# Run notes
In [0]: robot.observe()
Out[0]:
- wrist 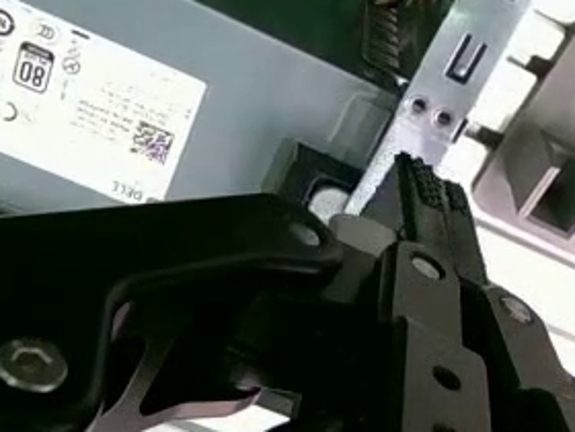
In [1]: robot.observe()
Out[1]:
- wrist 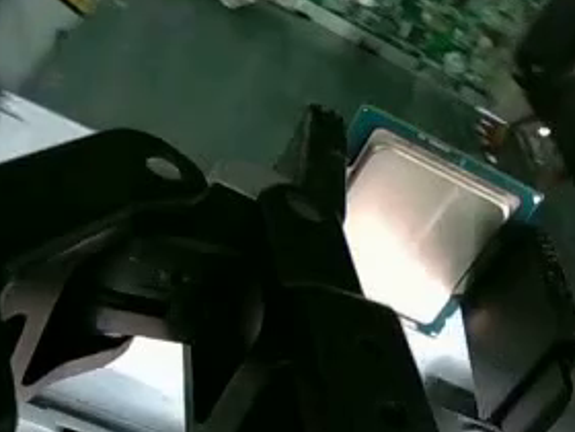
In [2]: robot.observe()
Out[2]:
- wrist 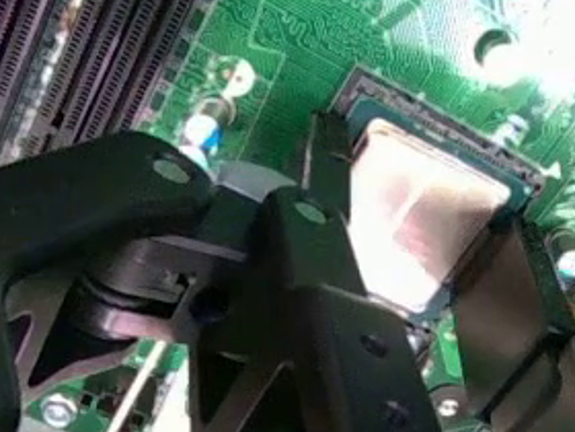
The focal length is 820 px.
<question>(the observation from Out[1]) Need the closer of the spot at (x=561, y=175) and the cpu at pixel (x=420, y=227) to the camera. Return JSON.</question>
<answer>{"result": "cpu at pixel (x=420, y=227)"}</answer>
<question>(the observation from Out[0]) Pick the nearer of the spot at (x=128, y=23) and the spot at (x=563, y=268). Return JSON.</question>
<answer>{"result": "spot at (x=128, y=23)"}</answer>
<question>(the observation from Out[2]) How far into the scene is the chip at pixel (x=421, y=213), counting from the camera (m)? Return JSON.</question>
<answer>{"result_m": 0.152}</answer>
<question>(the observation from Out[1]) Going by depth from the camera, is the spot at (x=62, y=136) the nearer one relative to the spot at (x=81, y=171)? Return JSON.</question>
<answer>{"result": false}</answer>
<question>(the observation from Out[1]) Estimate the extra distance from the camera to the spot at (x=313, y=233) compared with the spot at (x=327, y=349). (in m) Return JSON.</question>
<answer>{"result_m": 0.025}</answer>
